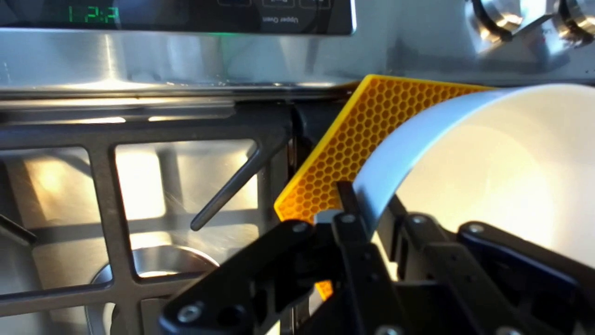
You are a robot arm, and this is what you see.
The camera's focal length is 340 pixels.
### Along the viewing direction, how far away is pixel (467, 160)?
~19.1 cm

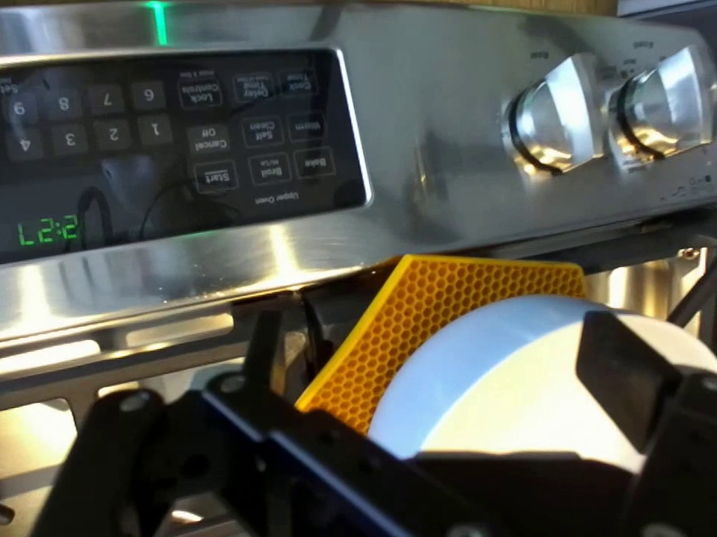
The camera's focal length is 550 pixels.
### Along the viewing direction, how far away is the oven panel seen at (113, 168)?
~24.7 cm

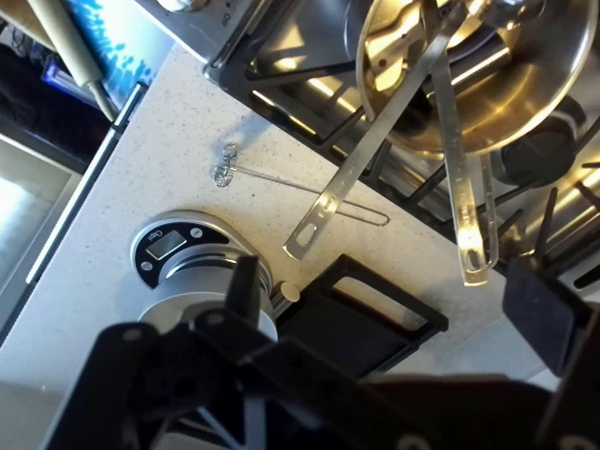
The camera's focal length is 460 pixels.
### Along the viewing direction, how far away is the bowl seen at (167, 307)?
~59.1 cm

